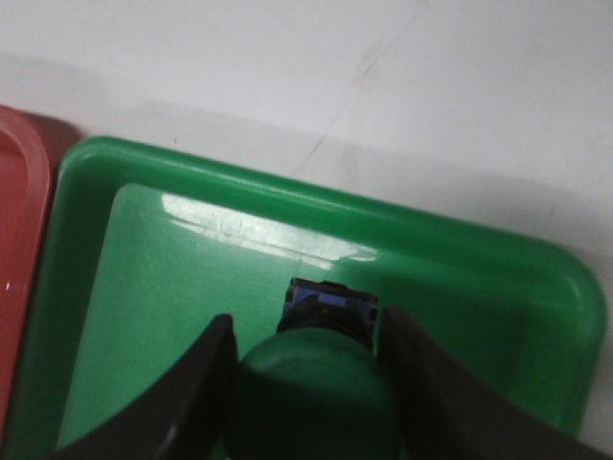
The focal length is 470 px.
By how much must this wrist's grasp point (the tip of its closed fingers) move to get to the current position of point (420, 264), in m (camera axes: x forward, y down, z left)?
(0.106, -0.010, -0.052)

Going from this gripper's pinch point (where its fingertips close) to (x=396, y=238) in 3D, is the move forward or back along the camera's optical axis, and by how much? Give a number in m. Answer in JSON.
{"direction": "forward", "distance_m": 0.092}

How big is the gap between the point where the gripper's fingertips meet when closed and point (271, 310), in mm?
121

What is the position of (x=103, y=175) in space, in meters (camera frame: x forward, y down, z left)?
(0.236, -0.021, 0.099)

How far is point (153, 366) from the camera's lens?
0.807 ft

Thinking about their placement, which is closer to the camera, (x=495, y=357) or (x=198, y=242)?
(x=495, y=357)

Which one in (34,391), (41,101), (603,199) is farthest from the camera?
(41,101)

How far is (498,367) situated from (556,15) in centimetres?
16.1

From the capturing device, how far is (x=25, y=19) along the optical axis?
26.4 cm

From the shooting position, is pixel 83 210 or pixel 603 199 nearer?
pixel 603 199

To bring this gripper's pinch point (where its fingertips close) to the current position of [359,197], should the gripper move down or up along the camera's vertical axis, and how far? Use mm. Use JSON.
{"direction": "up", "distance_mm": 41}

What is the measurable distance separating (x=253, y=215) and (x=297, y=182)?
1.46 inches

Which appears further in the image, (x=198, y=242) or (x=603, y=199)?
(x=198, y=242)

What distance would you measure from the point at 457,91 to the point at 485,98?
0.013 m

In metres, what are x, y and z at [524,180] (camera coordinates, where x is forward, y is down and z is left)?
(0.215, -0.017, -0.100)

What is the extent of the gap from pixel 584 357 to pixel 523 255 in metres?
0.046

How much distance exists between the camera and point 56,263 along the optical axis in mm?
231

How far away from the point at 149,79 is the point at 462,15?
159 millimetres

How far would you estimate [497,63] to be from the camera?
219 millimetres

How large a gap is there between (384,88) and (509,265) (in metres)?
0.099

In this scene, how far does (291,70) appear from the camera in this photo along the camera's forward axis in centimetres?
23.6

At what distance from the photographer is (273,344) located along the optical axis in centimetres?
9.6

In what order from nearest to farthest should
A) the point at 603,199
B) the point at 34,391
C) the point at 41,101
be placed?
the point at 603,199 < the point at 34,391 < the point at 41,101

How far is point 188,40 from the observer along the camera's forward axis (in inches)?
9.70

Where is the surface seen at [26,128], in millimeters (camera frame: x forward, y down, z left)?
(233, -44, 136)

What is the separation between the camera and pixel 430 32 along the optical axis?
0.736 ft

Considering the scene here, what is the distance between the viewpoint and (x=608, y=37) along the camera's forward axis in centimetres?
21.1
